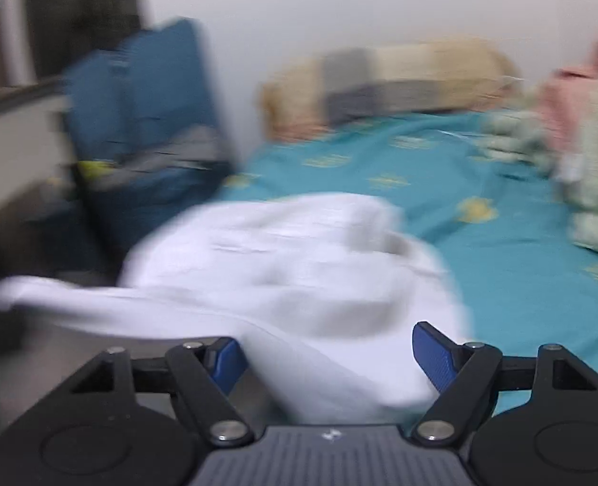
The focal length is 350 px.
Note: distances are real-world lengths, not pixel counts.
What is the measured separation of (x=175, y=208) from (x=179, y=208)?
0.046ft

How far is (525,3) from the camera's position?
0.84 metres

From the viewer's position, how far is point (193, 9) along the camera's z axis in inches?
42.98

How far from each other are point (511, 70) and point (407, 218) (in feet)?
2.81

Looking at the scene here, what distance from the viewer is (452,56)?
0.86m

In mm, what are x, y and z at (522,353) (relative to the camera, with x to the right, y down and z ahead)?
(160, 81, 210)

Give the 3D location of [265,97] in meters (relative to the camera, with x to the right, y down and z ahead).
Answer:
(-0.117, -0.484, 1.110)

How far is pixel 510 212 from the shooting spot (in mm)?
391

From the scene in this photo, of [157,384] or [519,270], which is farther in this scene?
[519,270]

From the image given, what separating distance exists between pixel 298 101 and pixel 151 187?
498mm

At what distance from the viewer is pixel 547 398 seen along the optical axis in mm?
55

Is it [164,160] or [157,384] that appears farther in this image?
[164,160]

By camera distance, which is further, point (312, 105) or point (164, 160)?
point (164, 160)

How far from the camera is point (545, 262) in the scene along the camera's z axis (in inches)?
11.47

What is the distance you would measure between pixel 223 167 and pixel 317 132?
345 millimetres

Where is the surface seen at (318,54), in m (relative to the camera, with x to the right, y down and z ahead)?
(0.054, -0.650, 1.100)

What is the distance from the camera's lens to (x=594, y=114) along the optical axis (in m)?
0.28

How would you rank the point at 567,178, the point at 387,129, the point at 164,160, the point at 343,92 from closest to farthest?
the point at 567,178, the point at 387,129, the point at 343,92, the point at 164,160

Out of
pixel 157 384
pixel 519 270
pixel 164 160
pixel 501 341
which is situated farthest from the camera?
pixel 164 160

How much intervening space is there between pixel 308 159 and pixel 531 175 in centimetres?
45.5

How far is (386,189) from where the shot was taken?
1.734ft

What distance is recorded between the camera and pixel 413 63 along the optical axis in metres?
0.87

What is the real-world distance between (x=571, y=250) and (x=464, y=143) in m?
0.40
